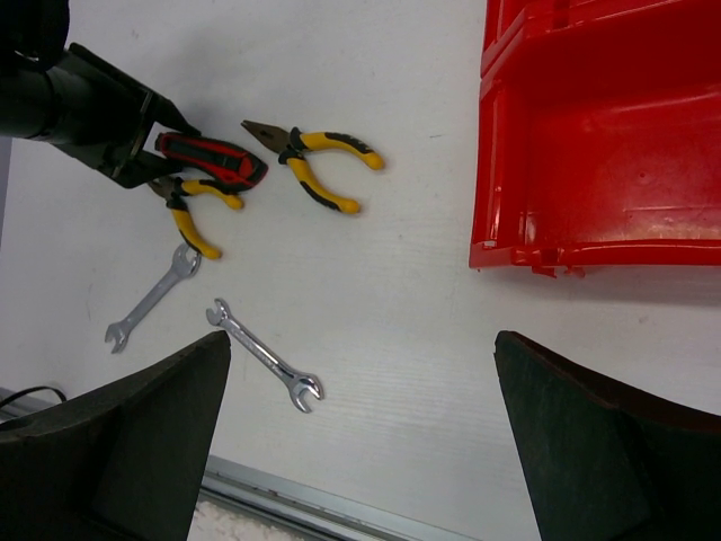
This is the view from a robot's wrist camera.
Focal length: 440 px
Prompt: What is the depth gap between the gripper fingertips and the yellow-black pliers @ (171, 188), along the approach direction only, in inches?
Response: 11.2

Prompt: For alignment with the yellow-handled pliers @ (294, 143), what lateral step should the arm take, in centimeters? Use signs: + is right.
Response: -5.6

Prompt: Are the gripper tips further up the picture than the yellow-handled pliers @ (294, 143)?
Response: Nope

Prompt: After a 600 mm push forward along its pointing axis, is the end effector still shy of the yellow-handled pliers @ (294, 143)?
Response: Nope

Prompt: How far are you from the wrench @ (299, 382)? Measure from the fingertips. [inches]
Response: 8.9

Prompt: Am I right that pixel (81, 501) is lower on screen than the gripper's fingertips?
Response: Yep

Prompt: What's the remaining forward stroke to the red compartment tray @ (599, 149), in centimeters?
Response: 14.7

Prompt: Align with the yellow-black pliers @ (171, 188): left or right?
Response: left

